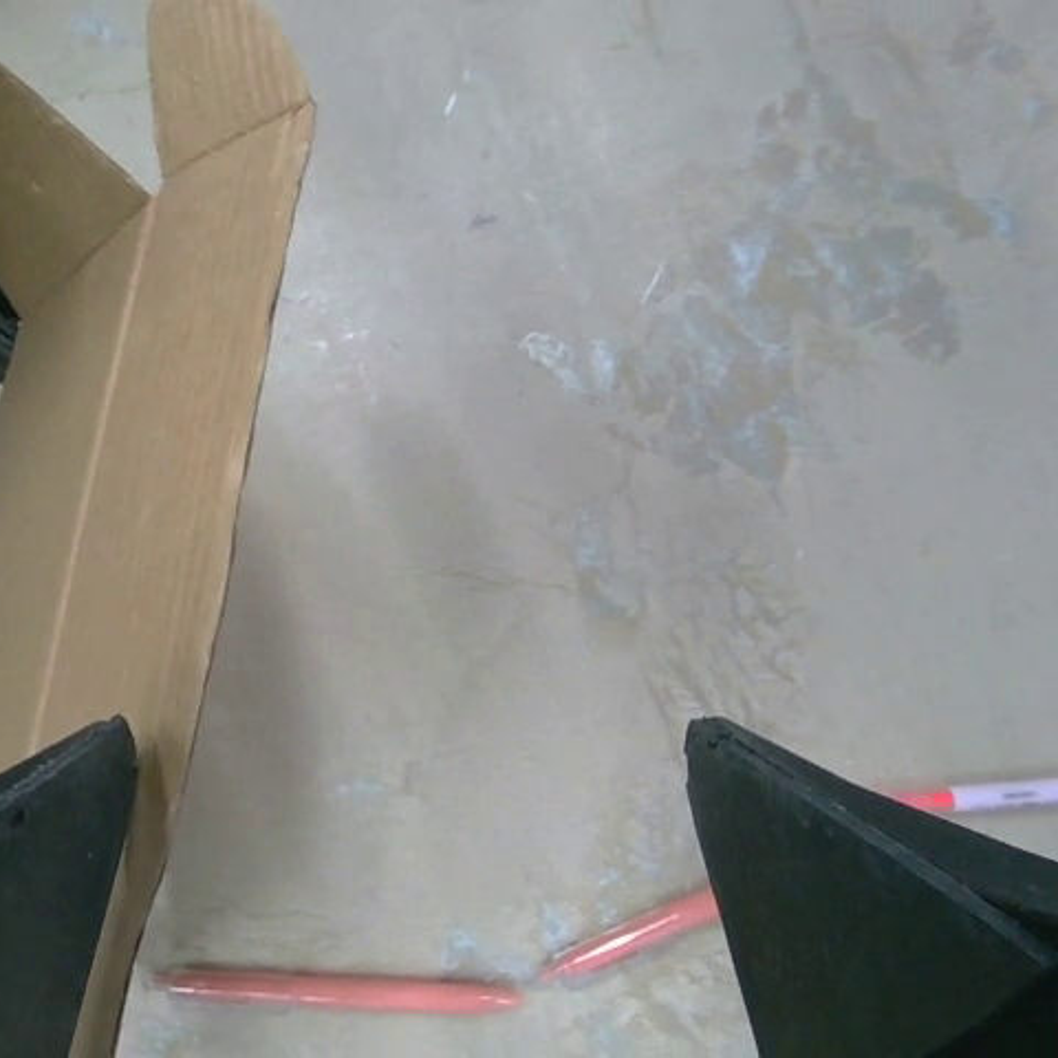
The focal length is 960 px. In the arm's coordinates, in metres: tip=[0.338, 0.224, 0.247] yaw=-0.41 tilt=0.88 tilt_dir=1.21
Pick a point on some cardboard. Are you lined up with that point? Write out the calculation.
Cardboard: pixel (135, 274)
Going straight down, the gripper lands at: (451, 648)
Gap right in the image ≈ -0.065 m
Gap up in the image ≈ 0.089 m
Image right, in the arm's axes = (cos(yaw), sin(yaw)) = (cos(-0.41), sin(-0.41)) = (0.917, -0.399)
Image up, in the arm's axes = (-sin(yaw), cos(yaw)) = (0.399, 0.917)
Move = gap right × image right + gap up × image up = -0.065 × (0.917, -0.399) + 0.089 × (0.399, 0.917) = (-0.024, 0.108) m
New position = tip + move = (0.338, 0.224) + (-0.024, 0.108) = (0.314, 0.332) m
Distance to move = √((-0.024)² + 0.108²) = 0.111 m
Lined up (within 0.02 m)? 0.111 ≥ 0.02, so no
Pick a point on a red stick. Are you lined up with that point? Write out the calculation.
Red stick: pixel (208, 981)
Going straight down, the gripper lands at: (451, 648)
Gap right in the image ≈ -0.097 m
Gap up in the image ≈ -0.133 m
Image right, in the arm's axes = (cos(yaw), sin(yaw)) = (cos(-0.41), sin(-0.41)) = (0.917, -0.399)
Image up, in the arm's axes = (-sin(yaw), cos(yaw)) = (0.399, 0.917)
Move = gap right × image right + gap up × image up = -0.097 × (0.917, -0.399) + (-0.133) × (0.399, 0.917) = (-0.142, -0.083) m
New position = tip + move = (0.338, 0.224) + (-0.142, -0.083) = (0.196, 0.141) m
Distance to move = √((-0.142)² + (-0.083)²) = 0.164 m
Lined up (within 0.02 m)? 0.164 ≥ 0.02, so no
